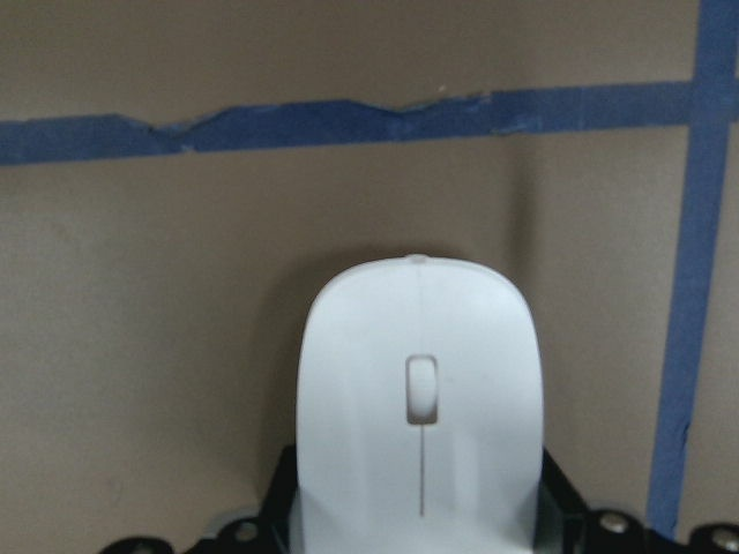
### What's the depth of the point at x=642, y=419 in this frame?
15.1cm from the camera.

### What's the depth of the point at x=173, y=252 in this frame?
13.4cm from the camera.

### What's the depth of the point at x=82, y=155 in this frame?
12.7cm from the camera.

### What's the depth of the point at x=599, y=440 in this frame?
15.3cm from the camera.

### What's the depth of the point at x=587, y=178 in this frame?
13.0cm from the camera.

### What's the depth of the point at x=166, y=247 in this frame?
13.4cm from the camera.

